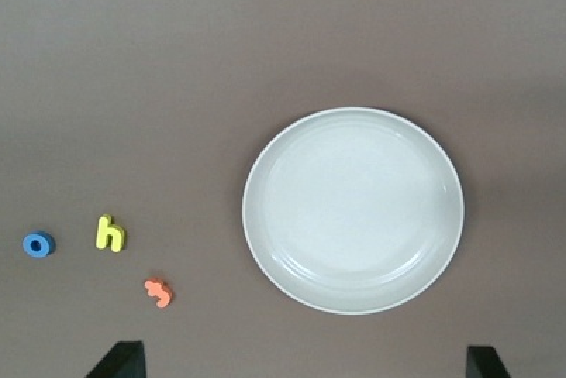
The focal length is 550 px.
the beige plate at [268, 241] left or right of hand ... left
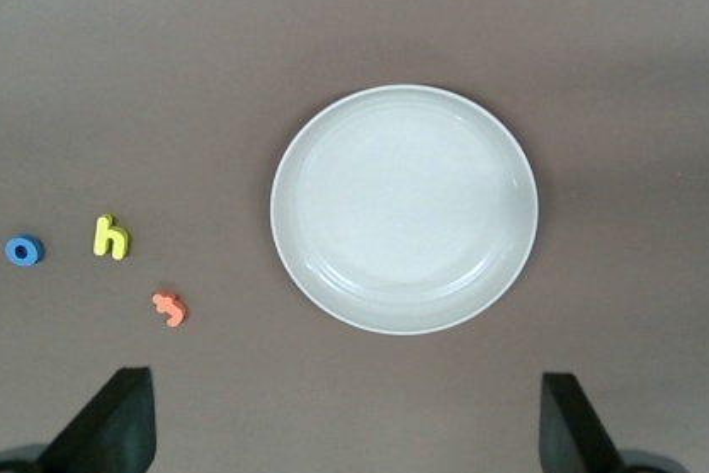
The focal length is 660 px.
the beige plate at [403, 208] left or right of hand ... right
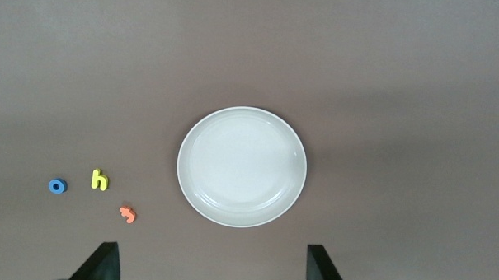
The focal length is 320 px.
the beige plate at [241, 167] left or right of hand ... right
